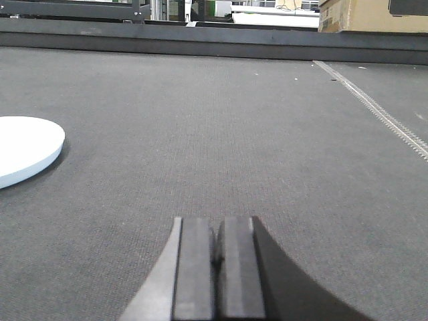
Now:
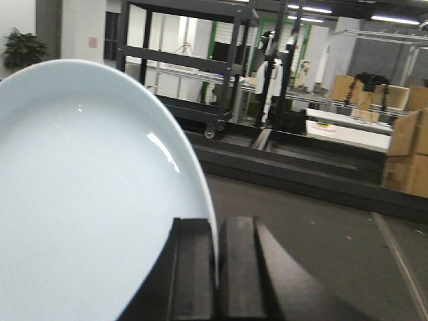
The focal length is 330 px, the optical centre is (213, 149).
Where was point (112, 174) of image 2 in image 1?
out of view
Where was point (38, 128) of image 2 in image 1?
out of view
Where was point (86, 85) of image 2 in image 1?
out of view
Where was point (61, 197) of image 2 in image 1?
out of view
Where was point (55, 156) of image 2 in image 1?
out of view
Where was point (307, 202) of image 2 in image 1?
[248, 62]
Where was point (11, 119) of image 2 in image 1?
out of view
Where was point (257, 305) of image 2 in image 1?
on the gripper
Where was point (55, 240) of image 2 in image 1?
out of view
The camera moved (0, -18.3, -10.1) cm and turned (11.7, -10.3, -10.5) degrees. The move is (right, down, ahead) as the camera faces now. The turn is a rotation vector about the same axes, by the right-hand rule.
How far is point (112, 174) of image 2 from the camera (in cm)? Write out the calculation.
Match in image 1: out of view, so can't triangulate
Depth ≈ 16.2 cm
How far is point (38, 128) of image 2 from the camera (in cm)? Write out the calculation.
Match in image 1: out of view, so can't triangulate
Depth ≈ 17.6 cm
